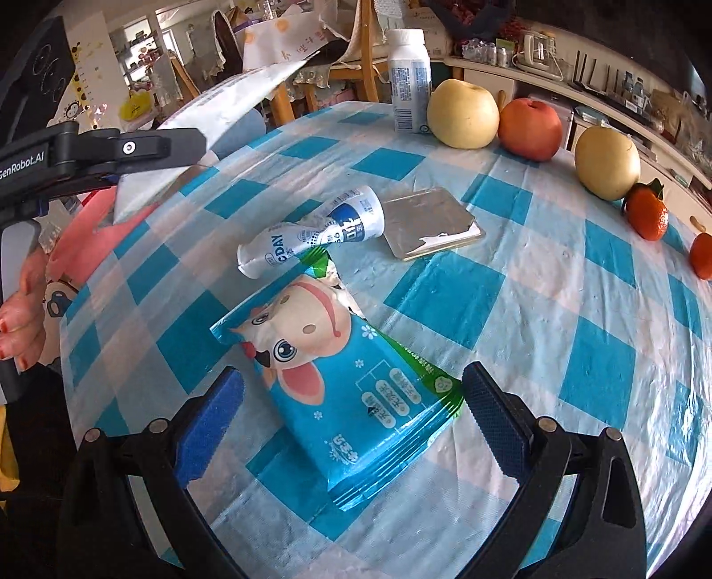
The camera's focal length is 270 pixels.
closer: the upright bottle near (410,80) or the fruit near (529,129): fruit
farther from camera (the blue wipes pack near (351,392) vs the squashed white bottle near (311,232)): squashed white bottle
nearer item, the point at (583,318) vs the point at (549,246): point at (583,318)
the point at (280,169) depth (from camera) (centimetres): 26.9
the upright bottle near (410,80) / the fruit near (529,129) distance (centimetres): 13.8
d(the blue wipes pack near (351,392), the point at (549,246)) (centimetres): 16.8
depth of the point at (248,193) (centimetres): 24.8
